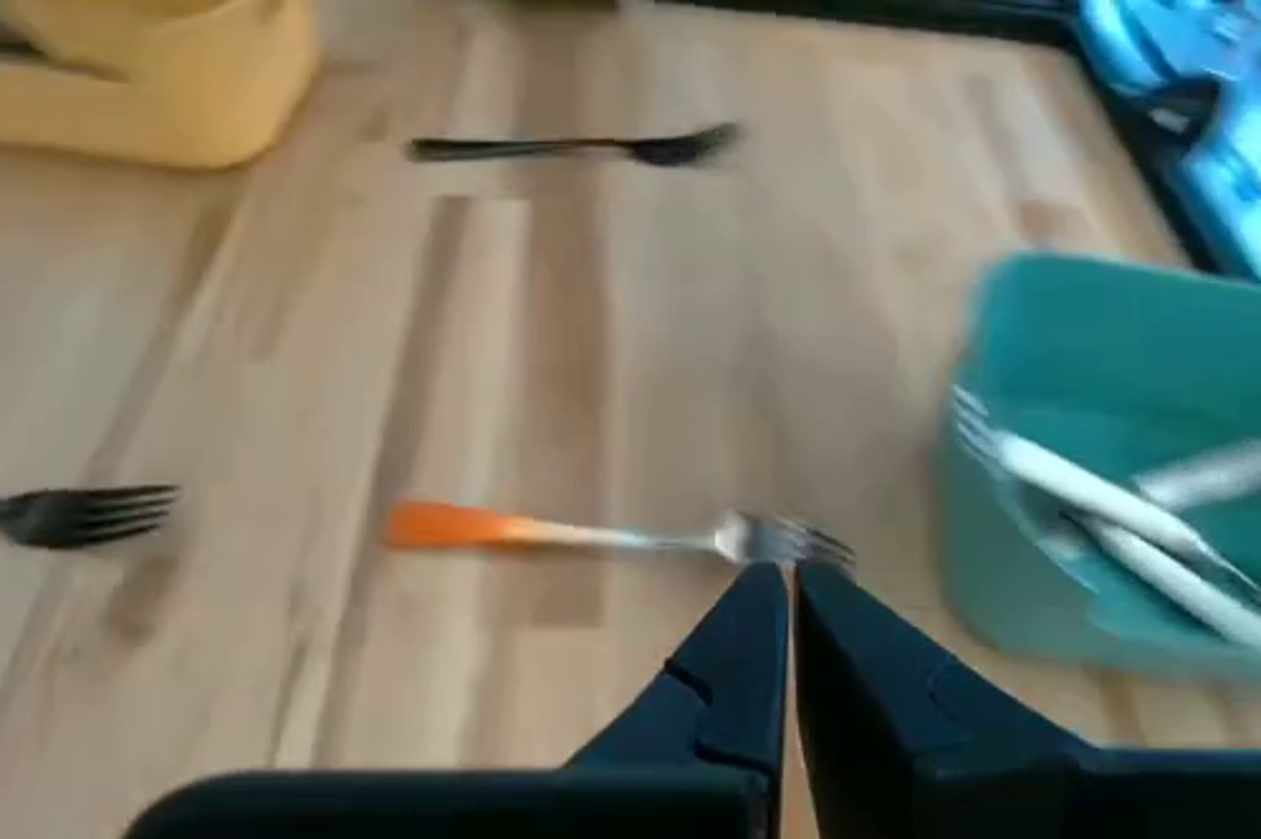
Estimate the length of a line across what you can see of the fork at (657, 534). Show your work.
Actual span ≈ 17.1 cm
Edge pixels: (388, 521), (845, 544)
Span in pixels = √((845 − 388)² + (544 − 521)²) = 458 px
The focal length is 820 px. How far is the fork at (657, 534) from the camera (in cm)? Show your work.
Distance from the camera = focal length × actual span / span in pixels = 820 × 17.1 / 458 = 30.6 cm
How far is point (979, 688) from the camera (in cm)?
6.9
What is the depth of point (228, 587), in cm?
27.7
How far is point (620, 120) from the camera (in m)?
0.46
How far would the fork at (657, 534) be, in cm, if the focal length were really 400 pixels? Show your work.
Distance from the camera = focal length × actual span / span in pixels = 400 × 17.1 / 458 = 14.9 cm
